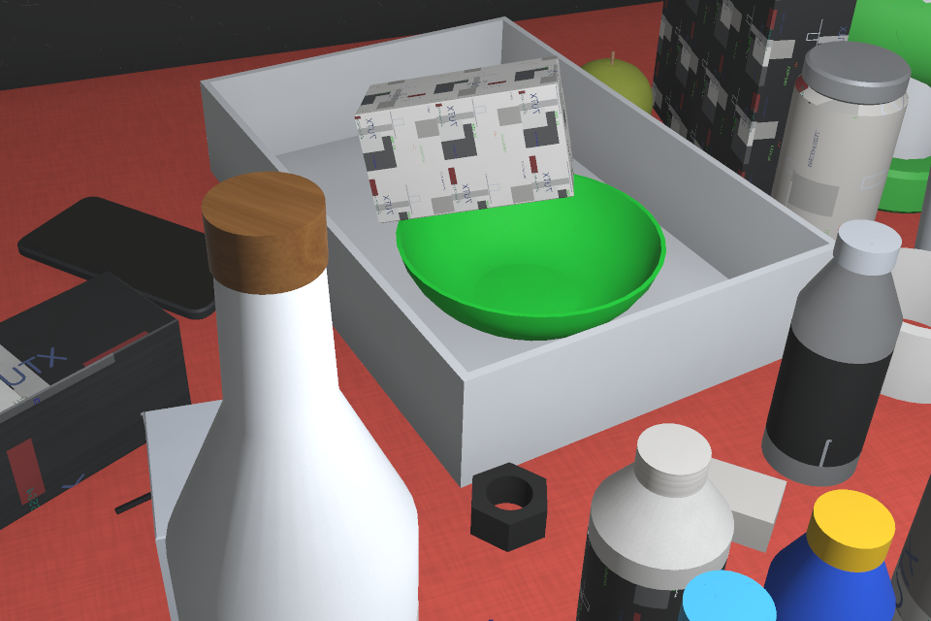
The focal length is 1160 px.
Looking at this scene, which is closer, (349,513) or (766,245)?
(349,513)

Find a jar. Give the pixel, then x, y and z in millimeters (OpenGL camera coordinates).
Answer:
(841, 133), at (232, 109, -715)

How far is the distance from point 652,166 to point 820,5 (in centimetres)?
15.4

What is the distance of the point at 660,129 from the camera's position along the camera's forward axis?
2.623 feet

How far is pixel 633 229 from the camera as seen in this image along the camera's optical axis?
0.762 m

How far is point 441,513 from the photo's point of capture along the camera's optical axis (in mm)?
608

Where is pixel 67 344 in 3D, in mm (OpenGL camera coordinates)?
(-207, -18, -601)

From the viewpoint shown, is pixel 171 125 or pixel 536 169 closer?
pixel 536 169

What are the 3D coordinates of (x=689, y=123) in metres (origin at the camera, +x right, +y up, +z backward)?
(0.175, 0.146, -0.907)

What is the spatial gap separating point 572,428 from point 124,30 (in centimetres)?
57.7

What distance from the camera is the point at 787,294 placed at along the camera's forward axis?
0.685m

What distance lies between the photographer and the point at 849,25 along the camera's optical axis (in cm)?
76.4

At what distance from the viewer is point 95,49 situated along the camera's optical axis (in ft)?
3.246

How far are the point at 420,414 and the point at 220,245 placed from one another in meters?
0.377

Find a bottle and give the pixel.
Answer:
(836, 359)

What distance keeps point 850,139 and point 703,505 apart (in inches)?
13.23

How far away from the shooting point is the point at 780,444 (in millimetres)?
630

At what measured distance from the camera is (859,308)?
0.567 m

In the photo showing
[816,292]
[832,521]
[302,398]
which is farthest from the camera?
[816,292]
